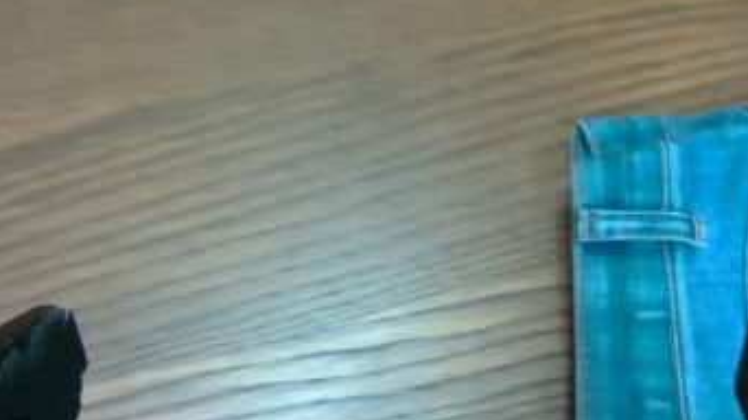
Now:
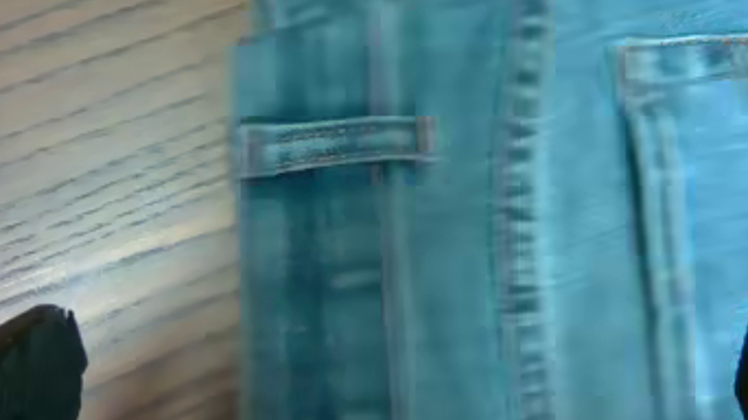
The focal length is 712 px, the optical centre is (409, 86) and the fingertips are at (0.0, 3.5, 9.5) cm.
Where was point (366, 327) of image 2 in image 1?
[659, 347]
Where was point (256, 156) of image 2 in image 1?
[593, 228]
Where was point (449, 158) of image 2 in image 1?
[714, 246]
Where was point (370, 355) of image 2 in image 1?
[662, 365]
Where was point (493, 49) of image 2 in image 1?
[744, 176]
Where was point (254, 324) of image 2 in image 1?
[585, 336]
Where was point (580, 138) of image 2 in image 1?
out of view
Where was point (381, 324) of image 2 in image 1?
[670, 347]
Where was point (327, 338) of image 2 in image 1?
[633, 351]
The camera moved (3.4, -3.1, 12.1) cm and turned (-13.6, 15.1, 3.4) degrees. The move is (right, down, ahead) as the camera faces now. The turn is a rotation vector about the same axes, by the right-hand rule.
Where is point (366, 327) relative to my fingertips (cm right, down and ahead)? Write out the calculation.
In image 1: (659, 347)
Lens distortion: small
Corrected for the turn = (659, 347) rotated by (13.6, -15.1, -3.4) degrees = (462, 150)
Disparity in y = 150 - 327 = -177 px
Pixels from centre = 150 - 86 = 64 px
Depth = (focal length * move down - pixels from centre * move ahead) / disparity = (712 * (-3.1) - 64 * 12.1) / (-177) = (-2207.2 - 774.4) / (-177) = -2981.6 / (-177) = 16.8 cm
Right of the camera = (x - centre x) * depth / focal length = (366 - 409) * 16.8 / 712 = -1.0 cm
Down from the camera = (y - centre y) * depth / focal length = (327 - 86) * 16.8 / 712 = 5.7 cm
Offset = (right, down, depth) - fingertips = (-1.0, 5.7, 16.8) - (0.0, 3.5, 9.5) = (-1.0, 2.2, 7.3) cm
Between the fingers? no
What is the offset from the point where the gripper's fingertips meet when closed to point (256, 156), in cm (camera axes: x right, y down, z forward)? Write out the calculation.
In image 1: (593, 228)
Lens distortion: small
Corrected for the turn = (593, 228) rotated by (13.6, -15.1, -3.4) degrees = (402, 49)
Disparity in x = 402 - 256 = 146 px
Pixels from centre = 402 - 409 = -7 px
Depth = (focal length * move right - pixels from centre * move ahead) / disparity = (712 * 3.4 - (-7) * 12.1) / 146 = (2420.8 - (-84.7)) / 146 = 2505.5 / 146 = 17.2 cm
Right of the camera = (x - centre x) * depth / focal length = (256 - 409) * 17.2 / 712 = -3.7 cm
Down from the camera = (y - centre y) * depth / focal length = (156 - 86) * 17.2 / 712 = 1.7 cm
Offset = (right, down, depth) - fingertips = (-3.7, 1.7, 17.2) - (0.0, 3.5, 9.5) = (-3.7, -1.8, 7.7) cm
Between the fingers? no
